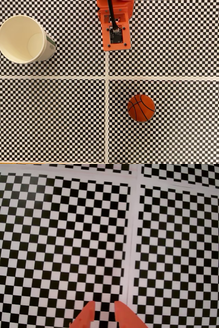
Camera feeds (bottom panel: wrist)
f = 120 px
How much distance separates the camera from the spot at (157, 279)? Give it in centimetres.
9.4
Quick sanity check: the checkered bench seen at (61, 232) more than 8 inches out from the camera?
no
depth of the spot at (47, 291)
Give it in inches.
3.4
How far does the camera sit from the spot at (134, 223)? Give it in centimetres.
9.4
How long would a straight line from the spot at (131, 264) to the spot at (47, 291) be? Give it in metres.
0.065
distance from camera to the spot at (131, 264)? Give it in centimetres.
9.3
